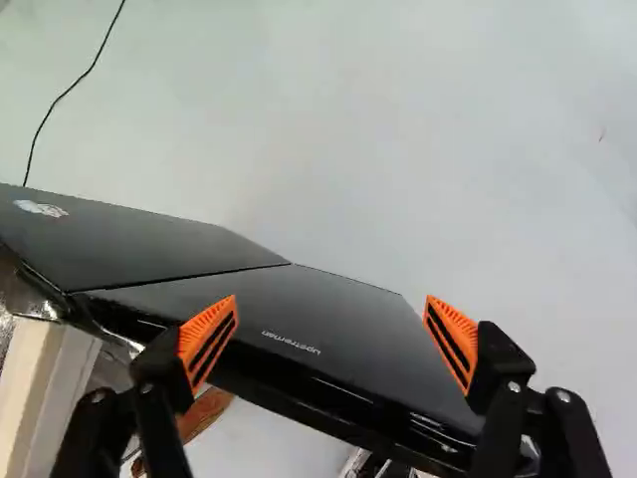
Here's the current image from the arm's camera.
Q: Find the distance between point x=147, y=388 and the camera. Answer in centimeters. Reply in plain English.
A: Point x=147, y=388 appears at a camera distance of 10.2 centimeters.
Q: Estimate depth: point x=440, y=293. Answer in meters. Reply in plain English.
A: Point x=440, y=293 has a depth from the camera of 0.933 meters.
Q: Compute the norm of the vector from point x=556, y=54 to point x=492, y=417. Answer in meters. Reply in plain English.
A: Straight-line distance, point x=556, y=54 to point x=492, y=417: 1.422 meters.
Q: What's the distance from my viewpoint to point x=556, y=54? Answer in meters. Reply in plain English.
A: Point x=556, y=54 has a depth from the camera of 0.887 meters.
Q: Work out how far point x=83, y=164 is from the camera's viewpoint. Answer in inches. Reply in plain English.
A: The distance between the lens and point x=83, y=164 is 48.6 inches.
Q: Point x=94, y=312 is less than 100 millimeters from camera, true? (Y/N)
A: N
